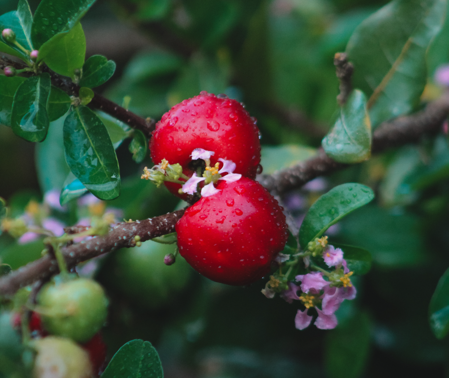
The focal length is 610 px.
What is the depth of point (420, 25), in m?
0.167
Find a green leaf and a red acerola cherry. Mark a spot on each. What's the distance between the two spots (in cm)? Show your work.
Green leaf: pixel (91, 153), depth: about 12.5 cm
Red acerola cherry: pixel (233, 233), depth: about 11.4 cm
Difference in the image plane: about 3.3 cm
Depth difference = 12.5 - 11.4 = 1.1 cm
Total distance = sqrt(difference in the image plane^2 + depth difference^2) = sqrt(3.3^2 + 1.1^2) = 3.5 cm
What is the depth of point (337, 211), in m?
0.126
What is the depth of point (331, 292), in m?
0.122
